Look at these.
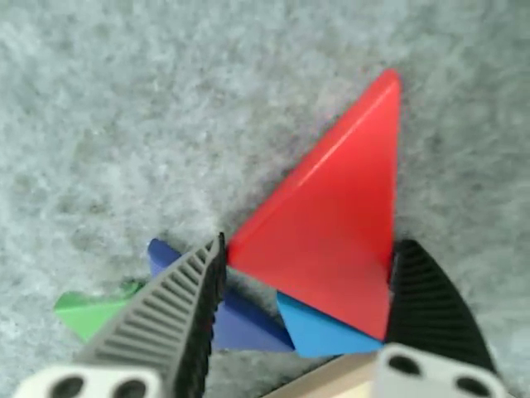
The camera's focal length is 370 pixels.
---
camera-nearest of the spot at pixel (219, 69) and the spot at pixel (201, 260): spot at pixel (219, 69)
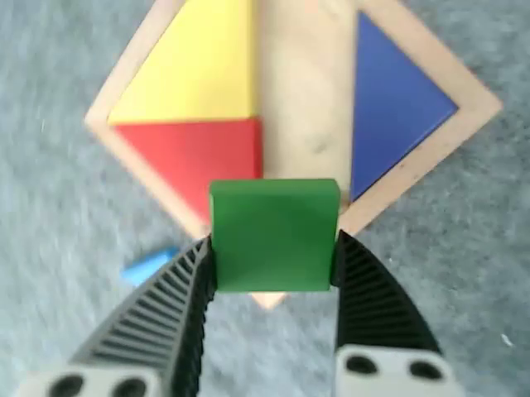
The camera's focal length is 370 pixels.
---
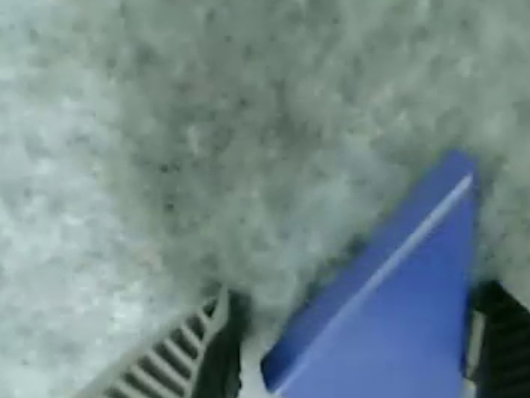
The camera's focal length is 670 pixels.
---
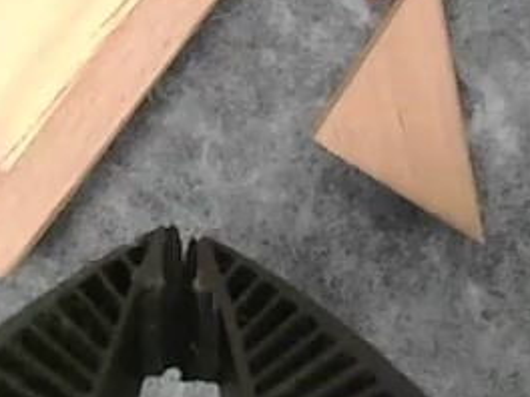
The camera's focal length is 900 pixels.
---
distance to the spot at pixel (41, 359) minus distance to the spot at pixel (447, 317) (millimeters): -56
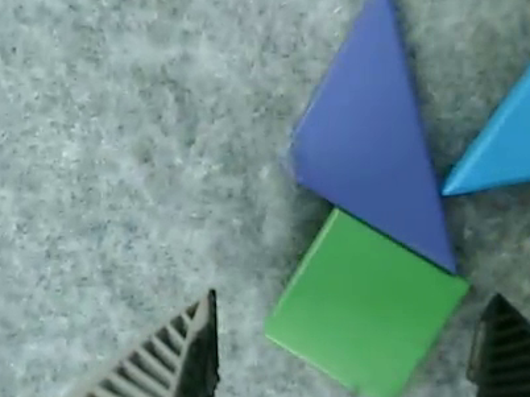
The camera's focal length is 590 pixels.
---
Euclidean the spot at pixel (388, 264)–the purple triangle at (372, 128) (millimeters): 31
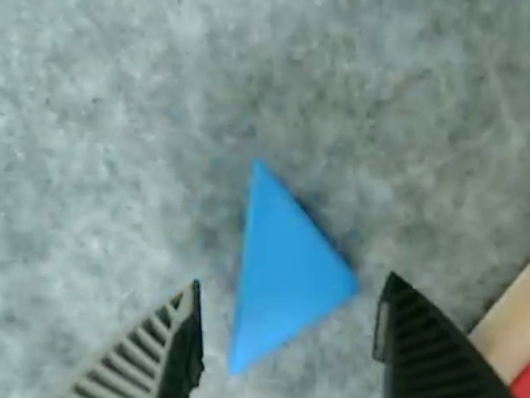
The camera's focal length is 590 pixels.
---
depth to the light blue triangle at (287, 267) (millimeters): 120
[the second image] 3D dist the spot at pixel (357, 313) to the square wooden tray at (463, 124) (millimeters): 80
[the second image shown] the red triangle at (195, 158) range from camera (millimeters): 161
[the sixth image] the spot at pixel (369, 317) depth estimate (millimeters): 131
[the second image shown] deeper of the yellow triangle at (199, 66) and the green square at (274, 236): yellow triangle
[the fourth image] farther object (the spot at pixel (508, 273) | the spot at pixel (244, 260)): spot at pixel (508, 273)
